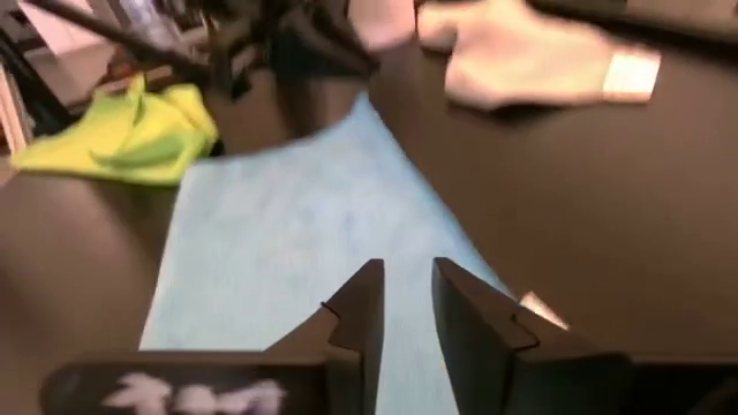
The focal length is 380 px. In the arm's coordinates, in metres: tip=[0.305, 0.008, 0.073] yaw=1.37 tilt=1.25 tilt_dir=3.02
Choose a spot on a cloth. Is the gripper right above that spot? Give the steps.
Cloth: at (291, 212)
Going straight down, the gripper lands at: (439, 401)
Error right in the picture ~ -0.092 m
Error up in the picture ~ 0.146 m
Picture right, in the arm's axes = (cos(yaw), sin(yaw)) = (cos(1.37), sin(1.37)) = (0.199, 0.980)
Picture up, in the arm's axes = (-sin(yaw), cos(yaw)) = (-0.980, 0.199)
Move = error right * picture right + error up * picture up = -0.092 * (0.199, 0.980) + 0.146 * (-0.980, 0.199) = (-0.161, -0.061) m
Goal = tip + move = (0.305, 0.008) + (-0.161, -0.061) = (0.144, -0.053) m
Length of the move = sqrt((-0.161)**2 + (-0.061)**2) = 0.172 m
Lined up (within 0.02 m)? 0.172 >= 0.02, so no
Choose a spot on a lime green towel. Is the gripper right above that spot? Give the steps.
Lime green towel: at (144, 133)
Going straight down, the gripper lands at: (439, 401)
Error right in the picture ~ -0.275 m
Error up in the picture ~ 0.294 m
Picture right, in the arm's axes = (cos(yaw), sin(yaw)) = (cos(1.37), sin(1.37)) = (0.199, 0.980)
Picture up, in the arm's axes = (-sin(yaw), cos(yaw)) = (-0.980, 0.199)
Move = error right * picture right + error up * picture up = -0.275 * (0.199, 0.980) + 0.294 * (-0.980, 0.199) = (-0.343, -0.211) m
Goal = tip + move = (0.305, 0.008) + (-0.343, -0.211) = (-0.038, -0.203) m
Length of the move = sqrt((-0.343)**2 + (-0.211)**2) = 0.403 m
Lined up (within 0.02 m)? 0.403 >= 0.02, so no
